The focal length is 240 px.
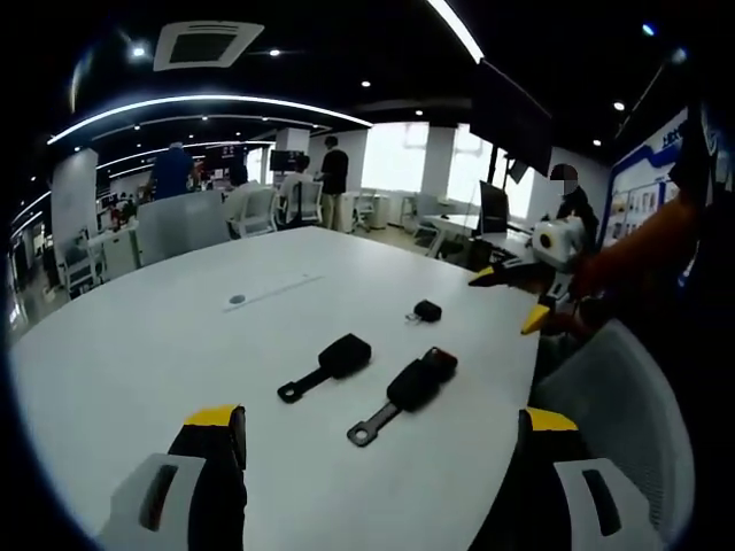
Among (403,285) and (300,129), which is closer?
(403,285)

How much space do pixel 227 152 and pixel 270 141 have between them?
348.2 cm

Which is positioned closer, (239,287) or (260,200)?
(239,287)

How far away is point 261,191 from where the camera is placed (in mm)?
2201

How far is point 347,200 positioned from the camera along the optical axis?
359.4 cm

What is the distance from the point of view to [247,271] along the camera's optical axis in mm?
631

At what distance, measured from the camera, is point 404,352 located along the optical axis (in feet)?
1.30

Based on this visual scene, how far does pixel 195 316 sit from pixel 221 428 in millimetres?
471

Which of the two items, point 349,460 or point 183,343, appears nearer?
point 349,460

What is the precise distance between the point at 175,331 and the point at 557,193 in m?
4.28

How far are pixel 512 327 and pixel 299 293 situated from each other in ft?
1.65

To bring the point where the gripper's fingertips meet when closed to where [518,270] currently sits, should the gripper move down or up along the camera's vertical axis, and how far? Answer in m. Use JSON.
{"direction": "up", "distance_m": 0.094}

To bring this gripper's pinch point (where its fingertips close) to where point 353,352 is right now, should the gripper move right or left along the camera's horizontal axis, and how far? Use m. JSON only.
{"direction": "left", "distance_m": 0.041}

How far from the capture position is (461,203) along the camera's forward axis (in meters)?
3.79

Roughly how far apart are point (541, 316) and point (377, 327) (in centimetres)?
28.8

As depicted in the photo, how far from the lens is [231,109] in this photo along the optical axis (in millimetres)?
3204

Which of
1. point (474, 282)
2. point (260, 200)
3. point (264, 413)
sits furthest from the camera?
point (260, 200)

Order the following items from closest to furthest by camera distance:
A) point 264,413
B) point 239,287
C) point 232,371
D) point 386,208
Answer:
point 264,413, point 232,371, point 239,287, point 386,208

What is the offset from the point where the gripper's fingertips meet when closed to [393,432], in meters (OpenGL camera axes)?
(0.014, -0.109, -0.142)

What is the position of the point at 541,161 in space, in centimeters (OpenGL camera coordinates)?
(76.4, 61.8, -82.6)

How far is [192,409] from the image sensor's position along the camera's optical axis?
22.4 centimetres

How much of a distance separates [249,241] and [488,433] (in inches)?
39.91

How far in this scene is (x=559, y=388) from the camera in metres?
0.28

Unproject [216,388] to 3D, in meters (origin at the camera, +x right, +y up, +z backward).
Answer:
(-0.229, -0.135, -0.268)

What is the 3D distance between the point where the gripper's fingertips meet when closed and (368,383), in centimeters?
22.4

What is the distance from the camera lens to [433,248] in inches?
86.43

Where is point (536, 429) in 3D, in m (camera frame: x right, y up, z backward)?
(0.062, -0.054, -0.069)
